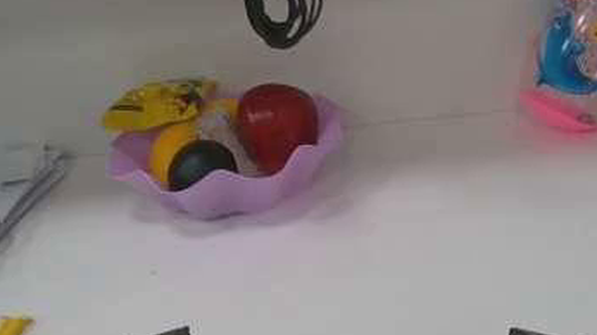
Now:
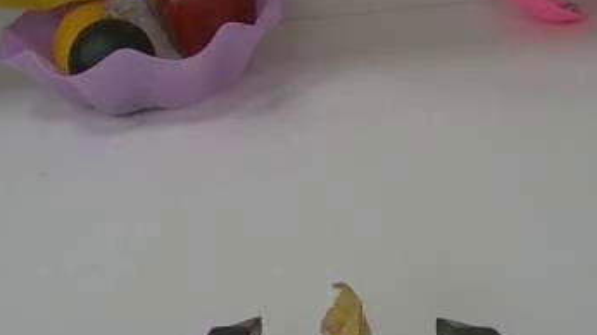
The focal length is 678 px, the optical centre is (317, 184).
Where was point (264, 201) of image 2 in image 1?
[339, 297]
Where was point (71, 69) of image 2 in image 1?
[171, 185]
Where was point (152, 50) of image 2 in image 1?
[235, 165]
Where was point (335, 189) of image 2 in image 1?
[395, 286]
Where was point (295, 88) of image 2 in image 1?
[354, 194]
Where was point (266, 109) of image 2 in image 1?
[331, 214]
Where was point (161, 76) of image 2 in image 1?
[245, 190]
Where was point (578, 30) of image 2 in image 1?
[594, 138]
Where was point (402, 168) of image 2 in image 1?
[449, 268]
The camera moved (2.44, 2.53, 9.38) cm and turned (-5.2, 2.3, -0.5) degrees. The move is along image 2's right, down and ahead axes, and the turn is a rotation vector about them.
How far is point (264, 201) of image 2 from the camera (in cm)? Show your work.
Same point in image 1: (339, 297)
Lens distortion: small
Without the rotation = (339, 297) rotated by (5.2, -2.3, 0.5) degrees = (311, 235)
Shift in x = 311 - 264 = 47 px
Pixels from centre = 311 - 317 = -6 px
Depth = (focal length × move right - pixels from centre × move ahead) / shift = (678 × 2.44 - (-6) × 9.38) / 47 = (1654.32 - (-56.28)) / 47 = 1710.6 / 47 = 36.4 cm
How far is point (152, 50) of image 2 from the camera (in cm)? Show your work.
Same point in image 1: (235, 165)
Lens distortion: small
Without the rotation = (235, 165) rotated by (5.2, -2.3, 0.5) degrees = (207, 102)
Shift in x = 207 - 152 = 55 px
Pixels from centre = 207 - 317 = -110 px
Depth = (focal length × move right - pixels from centre × move ahead) / shift = (678 × 2.44 - (-110) × 9.38) / 55 = (1654.32 - (-1031.8)) / 55 = 2686.12 / 55 = 48.8 cm
